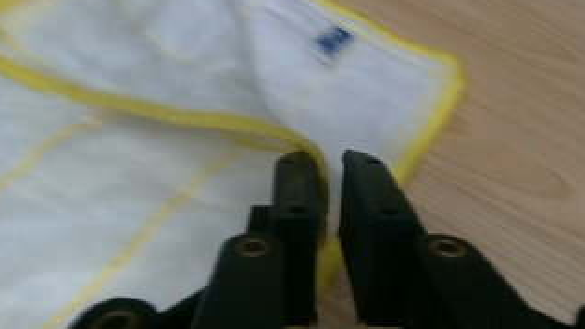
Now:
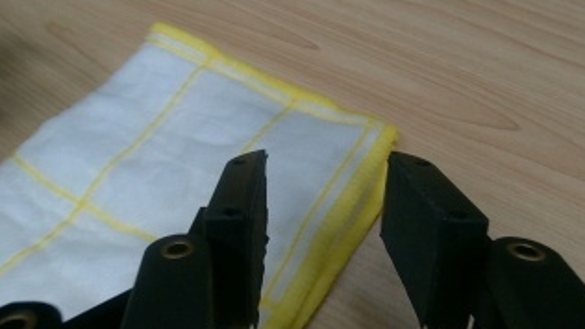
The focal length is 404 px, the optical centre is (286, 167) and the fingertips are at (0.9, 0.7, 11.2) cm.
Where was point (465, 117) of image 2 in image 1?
[524, 44]
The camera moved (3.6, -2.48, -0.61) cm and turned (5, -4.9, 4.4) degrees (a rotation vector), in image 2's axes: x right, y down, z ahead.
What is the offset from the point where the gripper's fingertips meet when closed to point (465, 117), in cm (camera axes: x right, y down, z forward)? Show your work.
Match in image 1: (524, 44)
Lens distortion: small
Without the rotation = (524, 44) rotated by (-5, 4.9, -4.4) degrees = (557, 56)
Shift in x = 557 - 465 = 92 px
Pixels from centre = 557 - 286 = 271 px
Depth = (focal length × move right - pixels from centre × move ahead) / shift = (404 × 3.6 - 271 × (-0.61)) / 92 = (1454.4 - (-165.31)) / 92 = 1619.71 / 92 = 17.6 cm
Right of the camera = (x - centre x) × depth / focal length = (465 - 286) × 17.6 / 404 = 7.8 cm
Down from the camera = (y - centre y) × depth / focal length = (117 - 167) × 17.6 / 404 = -2.2 cm
From the fingertips = (right, down, depth) - fingertips = (7.8, -2.2, 17.6) - (0.9, 0.7, 11.2) = (6.9, -2.9, 6.4) cm
If I closed now, would that point be between the fingertips? no
